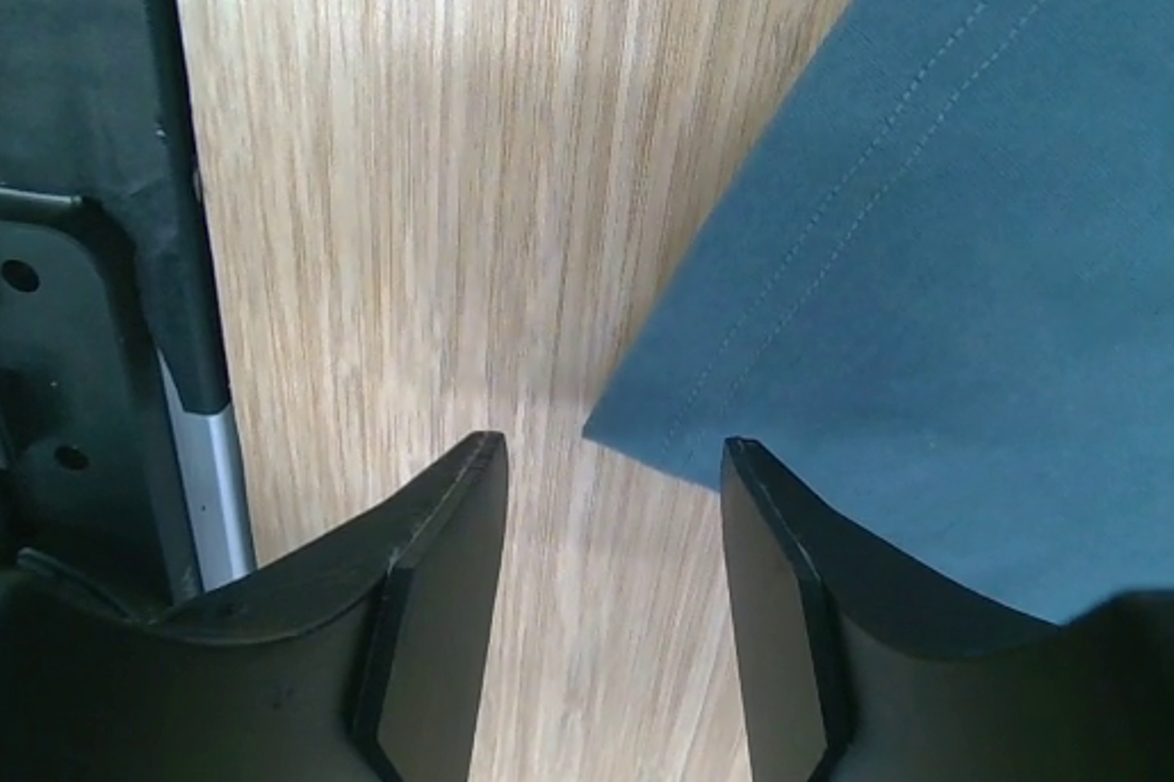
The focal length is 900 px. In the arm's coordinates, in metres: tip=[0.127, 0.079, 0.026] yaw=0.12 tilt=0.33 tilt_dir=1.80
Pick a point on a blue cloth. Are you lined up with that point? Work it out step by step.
Blue cloth: at (1017, 281)
Where the gripper would land: (612, 390)
Error right in the image ≈ 0.069 m
Error up in the image ≈ 0.025 m
Image right, in the arm's axes = (cos(yaw), sin(yaw)) = (cos(0.12), sin(0.12)) = (0.993, 0.120)
Image up, in the arm's axes = (-sin(yaw), cos(yaw)) = (-0.120, 0.993)
Move = error right × image right + error up × image up = 0.069 × (0.993, 0.120) + 0.025 × (-0.120, 0.993) = (0.066, 0.033) m
Goal = tip + move = (0.127, 0.079) + (0.066, 0.033) = (0.193, 0.112) m
Distance to move = √(0.066² + 0.033²) = 0.074 m
Lined up (within 0.02 m)? 0.074 ≥ 0.02, so no
